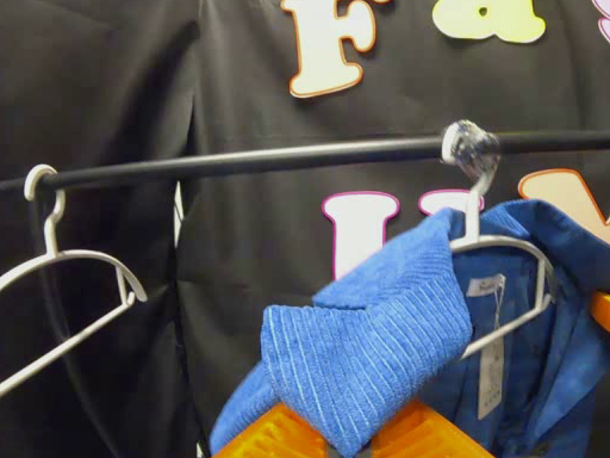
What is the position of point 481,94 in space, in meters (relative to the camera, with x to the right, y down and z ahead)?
(0.336, -0.289, 0.630)

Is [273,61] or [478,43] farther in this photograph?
[273,61]

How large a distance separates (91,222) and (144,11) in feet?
1.674

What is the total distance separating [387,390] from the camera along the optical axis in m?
0.108

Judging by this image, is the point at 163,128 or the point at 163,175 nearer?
the point at 163,175

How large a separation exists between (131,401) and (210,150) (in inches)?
26.26

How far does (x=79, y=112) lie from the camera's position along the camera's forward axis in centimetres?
54.3

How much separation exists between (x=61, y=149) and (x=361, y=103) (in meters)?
0.576

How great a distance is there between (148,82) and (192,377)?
2.539 feet

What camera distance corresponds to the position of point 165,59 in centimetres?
72.5

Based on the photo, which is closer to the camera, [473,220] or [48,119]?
[473,220]

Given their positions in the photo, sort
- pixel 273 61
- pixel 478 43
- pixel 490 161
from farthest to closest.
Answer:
pixel 273 61
pixel 478 43
pixel 490 161

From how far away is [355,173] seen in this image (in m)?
0.745

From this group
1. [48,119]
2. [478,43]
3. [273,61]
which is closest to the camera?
[48,119]

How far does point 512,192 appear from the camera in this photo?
617mm

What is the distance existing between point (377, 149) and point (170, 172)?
0.151 meters

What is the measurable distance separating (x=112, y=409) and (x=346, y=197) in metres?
0.727

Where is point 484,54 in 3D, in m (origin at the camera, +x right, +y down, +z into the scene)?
(0.350, -0.391, 0.620)

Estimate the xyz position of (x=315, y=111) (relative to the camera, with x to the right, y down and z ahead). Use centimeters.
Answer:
(1.8, -28.0, 76.8)

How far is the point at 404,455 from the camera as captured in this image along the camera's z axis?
88 mm

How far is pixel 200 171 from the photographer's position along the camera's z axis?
0.877ft

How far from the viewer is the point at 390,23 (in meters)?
0.689

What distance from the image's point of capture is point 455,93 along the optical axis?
0.651 metres
